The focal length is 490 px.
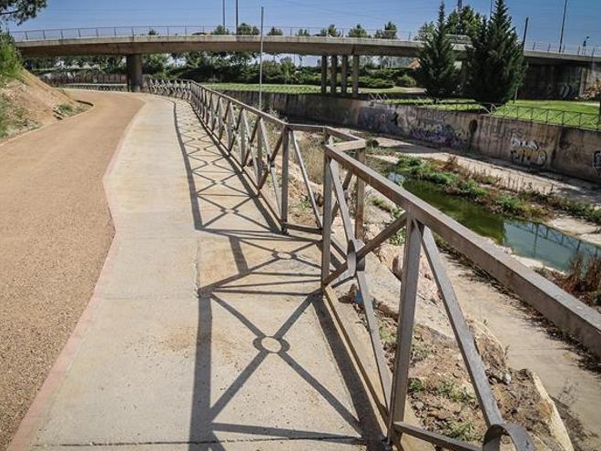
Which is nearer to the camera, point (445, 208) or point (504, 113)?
point (445, 208)

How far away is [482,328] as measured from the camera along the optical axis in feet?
17.1

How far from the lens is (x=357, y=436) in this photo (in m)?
2.67

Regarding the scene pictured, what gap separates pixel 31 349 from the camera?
351cm

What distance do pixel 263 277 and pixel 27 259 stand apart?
2748 mm

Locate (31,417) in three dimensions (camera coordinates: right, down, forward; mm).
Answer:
(-1566, 1118, 2729)

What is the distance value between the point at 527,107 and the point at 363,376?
3251 centimetres

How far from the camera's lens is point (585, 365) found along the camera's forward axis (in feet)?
26.9

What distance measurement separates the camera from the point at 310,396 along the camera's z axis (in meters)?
2.97

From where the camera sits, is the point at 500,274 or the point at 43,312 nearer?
the point at 500,274

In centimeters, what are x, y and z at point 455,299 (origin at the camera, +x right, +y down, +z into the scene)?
(63, 30, 203)

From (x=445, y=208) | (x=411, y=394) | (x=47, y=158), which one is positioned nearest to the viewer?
(x=411, y=394)

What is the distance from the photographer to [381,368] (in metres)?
2.86

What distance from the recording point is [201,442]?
259 cm

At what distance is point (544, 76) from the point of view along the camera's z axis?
61.5 m

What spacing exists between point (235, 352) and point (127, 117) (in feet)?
58.8

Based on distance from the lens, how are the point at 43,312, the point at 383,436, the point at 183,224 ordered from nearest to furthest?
the point at 383,436, the point at 43,312, the point at 183,224

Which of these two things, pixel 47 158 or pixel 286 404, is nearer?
pixel 286 404

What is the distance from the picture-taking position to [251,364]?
10.7ft

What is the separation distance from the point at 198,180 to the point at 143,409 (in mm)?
5852

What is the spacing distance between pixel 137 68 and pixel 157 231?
48.7m

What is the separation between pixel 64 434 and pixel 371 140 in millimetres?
30873

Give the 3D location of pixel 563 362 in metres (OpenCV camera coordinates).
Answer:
(4.28, 2.24, 8.23)
